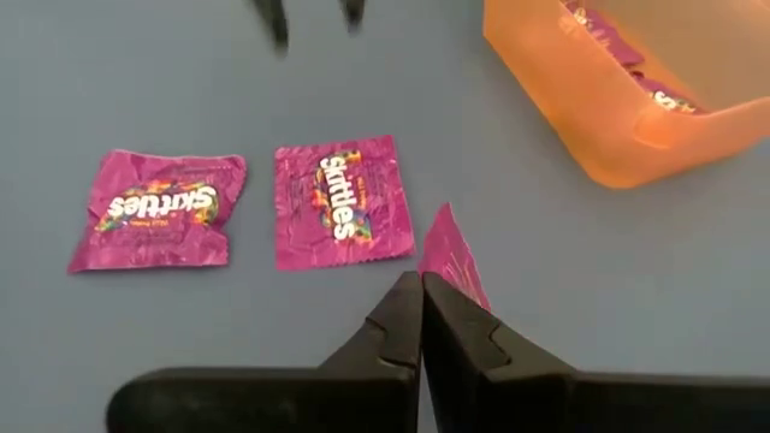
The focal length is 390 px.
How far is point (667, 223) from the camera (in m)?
0.218
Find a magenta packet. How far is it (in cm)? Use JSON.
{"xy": [161, 199], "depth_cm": 21.1}
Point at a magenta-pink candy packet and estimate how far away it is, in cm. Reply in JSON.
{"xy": [458, 268], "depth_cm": 20.0}
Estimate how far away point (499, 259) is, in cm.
20.5
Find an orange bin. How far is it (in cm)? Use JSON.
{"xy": [634, 142], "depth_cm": 19.0}
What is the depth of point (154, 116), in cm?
25.1
